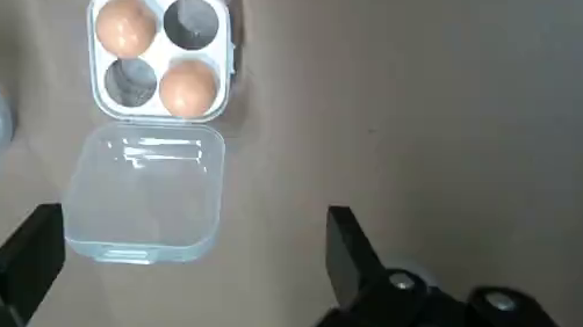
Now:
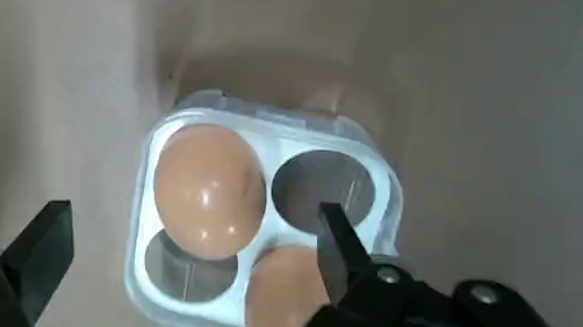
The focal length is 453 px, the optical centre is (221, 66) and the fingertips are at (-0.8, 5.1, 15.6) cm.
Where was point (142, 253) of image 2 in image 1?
[101, 80]
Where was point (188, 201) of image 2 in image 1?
[112, 31]
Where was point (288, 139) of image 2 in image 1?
out of view
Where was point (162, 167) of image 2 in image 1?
[98, 20]
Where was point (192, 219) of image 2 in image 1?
[115, 39]
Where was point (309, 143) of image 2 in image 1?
out of view
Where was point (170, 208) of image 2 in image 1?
[103, 36]
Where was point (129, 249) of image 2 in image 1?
[93, 78]
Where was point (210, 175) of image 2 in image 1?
[121, 16]
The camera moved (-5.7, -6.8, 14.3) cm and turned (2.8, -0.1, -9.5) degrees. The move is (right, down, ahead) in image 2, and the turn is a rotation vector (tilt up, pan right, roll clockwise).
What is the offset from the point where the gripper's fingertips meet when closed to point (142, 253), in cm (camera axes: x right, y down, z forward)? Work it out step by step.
In image 1: (101, 80)
Lens distortion: small
With the camera's turn undone = (101, 80) rotated by (-2.8, 0.1, 9.5) degrees = (99, 82)
Parallax in y = 82 - 253 = -171 px
Pixels from centre = 82 - 66 = 16 px
Depth = (focal length · move down - pixels from centre · move ahead) / parallax = (453 · (-6.8) - 16 · 14.3) / (-171) = (-3080.4 - 228.8) / (-171) = -3309.2 / (-171) = 19.4 cm
Right of the camera = (x - centre x) · depth / focal length = (142 - 221) · 19.4 / 453 = -3.4 cm
Down from the camera = (y - centre y) · depth / focal length = (253 - 66) · 19.4 / 453 = 8.0 cm
Offset = (right, down, depth) - fingertips = (-3.4, 8.0, 19.4) - (-0.8, 5.1, 15.6) = (-2.6, 2.9, 3.8) cm
If I closed now, would that point be between the fingertips? no
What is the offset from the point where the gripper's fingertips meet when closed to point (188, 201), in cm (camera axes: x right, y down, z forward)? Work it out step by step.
In image 1: (112, 31)
Lens distortion: small
With the camera's turn undone = (112, 31) rotated by (-2.8, 0.1, 9.5) degrees = (119, 36)
Parallax in y = 36 - 201 = -165 px
Pixels from centre = 36 - 66 = -30 px
Depth = (focal length · move down - pixels from centre · move ahead) / parallax = (453 · (-6.8) - (-30) · 14.3) / (-165) = (-3080.4 - (-429)) / (-165) = -2651.4 / (-165) = 16.1 cm
Right of the camera = (x - centre x) · depth / focal length = (188 - 221) · 16.1 / 453 = -1.2 cm
Down from the camera = (y - centre y) · depth / focal length = (201 - 66) · 16.1 / 453 = 4.8 cm
Offset = (right, down, depth) - fingertips = (-1.2, 4.8, 16.1) - (-0.8, 5.1, 15.6) = (-0.4, -0.3, 0.5) cm
If I closed now, would that point be between the fingertips? maybe
